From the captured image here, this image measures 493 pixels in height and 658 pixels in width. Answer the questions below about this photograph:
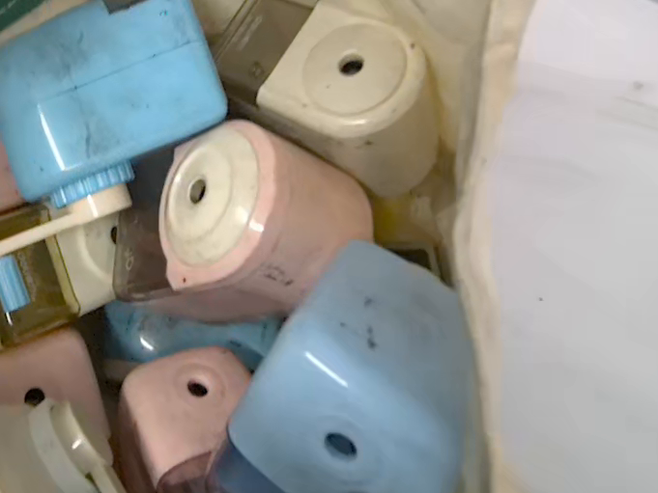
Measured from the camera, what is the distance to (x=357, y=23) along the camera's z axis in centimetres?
24.4

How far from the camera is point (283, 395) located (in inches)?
7.47

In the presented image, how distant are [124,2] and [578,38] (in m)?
0.38

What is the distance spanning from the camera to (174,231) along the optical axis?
22.9cm

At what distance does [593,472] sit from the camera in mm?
378

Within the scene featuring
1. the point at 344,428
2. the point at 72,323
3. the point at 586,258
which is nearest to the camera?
the point at 344,428

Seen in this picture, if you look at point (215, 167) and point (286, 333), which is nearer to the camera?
point (286, 333)

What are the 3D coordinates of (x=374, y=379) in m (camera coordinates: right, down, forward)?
(0.009, 0.032, 0.186)

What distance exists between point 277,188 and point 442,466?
8.6 cm

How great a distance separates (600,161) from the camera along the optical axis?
46.7cm

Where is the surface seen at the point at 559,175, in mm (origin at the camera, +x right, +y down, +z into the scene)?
(128, -43, 456)

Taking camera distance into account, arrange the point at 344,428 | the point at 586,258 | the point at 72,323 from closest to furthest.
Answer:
1. the point at 344,428
2. the point at 72,323
3. the point at 586,258

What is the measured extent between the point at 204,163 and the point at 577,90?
33.4 centimetres

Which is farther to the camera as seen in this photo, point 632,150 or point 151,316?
point 632,150

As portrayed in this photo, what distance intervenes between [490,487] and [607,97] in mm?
382

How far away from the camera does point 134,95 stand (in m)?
0.22

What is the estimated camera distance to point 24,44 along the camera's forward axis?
0.689 ft

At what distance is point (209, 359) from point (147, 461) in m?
0.04

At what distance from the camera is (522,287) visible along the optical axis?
41.7cm

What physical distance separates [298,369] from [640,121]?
372 mm

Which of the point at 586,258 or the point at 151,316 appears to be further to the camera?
the point at 586,258

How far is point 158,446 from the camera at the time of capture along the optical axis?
0.24 metres

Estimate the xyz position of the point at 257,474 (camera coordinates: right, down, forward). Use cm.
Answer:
(-2.3, 6.2, 20.1)
